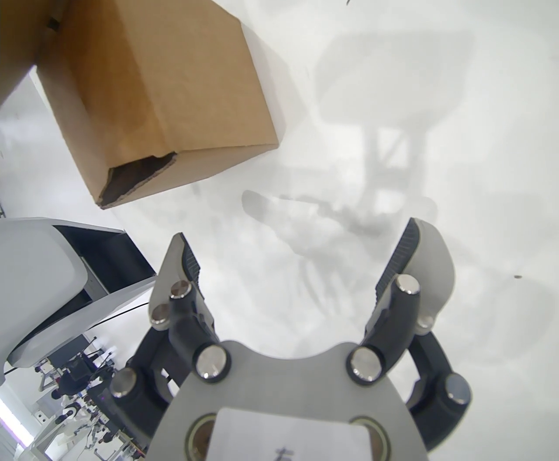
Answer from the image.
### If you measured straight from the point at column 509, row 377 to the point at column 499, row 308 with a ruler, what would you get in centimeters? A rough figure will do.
6 centimetres

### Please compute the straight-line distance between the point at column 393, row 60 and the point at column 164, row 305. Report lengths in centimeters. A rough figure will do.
15 centimetres

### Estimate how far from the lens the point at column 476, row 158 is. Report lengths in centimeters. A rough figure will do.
10 centimetres

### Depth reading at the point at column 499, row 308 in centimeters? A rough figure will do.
12 centimetres

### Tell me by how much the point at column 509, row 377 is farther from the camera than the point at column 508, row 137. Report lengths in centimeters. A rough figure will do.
4 centimetres

